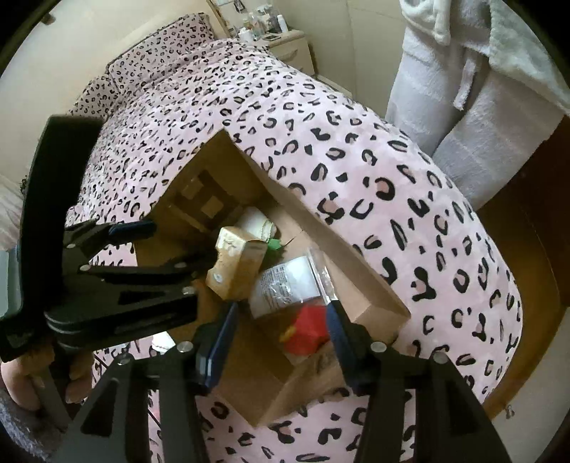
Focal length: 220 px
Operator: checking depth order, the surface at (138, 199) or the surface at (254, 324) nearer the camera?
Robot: The surface at (254, 324).
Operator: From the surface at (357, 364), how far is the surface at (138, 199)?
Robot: 23.3 inches.
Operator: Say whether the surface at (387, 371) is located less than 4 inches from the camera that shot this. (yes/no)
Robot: Yes.
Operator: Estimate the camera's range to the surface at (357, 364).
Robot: 2.9 inches.
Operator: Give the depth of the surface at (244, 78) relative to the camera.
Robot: 21.6 inches.
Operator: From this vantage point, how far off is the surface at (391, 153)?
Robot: 12.3 inches.
